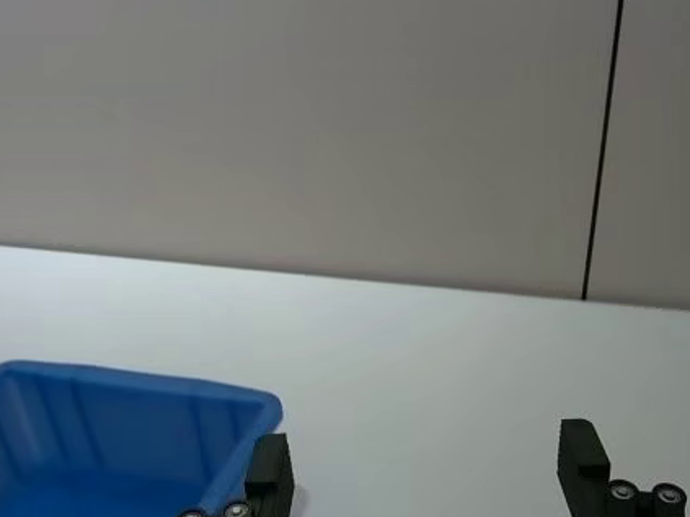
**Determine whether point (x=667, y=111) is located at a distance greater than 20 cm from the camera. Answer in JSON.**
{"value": true}

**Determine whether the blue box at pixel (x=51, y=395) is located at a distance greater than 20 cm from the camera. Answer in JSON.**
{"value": true}

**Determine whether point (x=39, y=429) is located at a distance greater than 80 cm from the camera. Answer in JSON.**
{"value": false}

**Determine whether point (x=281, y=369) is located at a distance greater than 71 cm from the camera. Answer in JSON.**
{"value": false}

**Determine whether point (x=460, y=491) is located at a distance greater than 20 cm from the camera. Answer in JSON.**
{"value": true}

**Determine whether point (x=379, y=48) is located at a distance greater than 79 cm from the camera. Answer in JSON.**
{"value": false}

